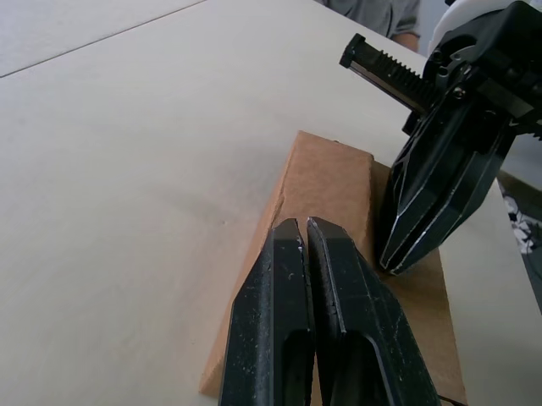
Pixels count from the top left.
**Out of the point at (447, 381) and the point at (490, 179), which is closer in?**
point at (447, 381)

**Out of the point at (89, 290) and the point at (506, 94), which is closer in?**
point at (506, 94)

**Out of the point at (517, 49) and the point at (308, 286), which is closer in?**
point at (308, 286)

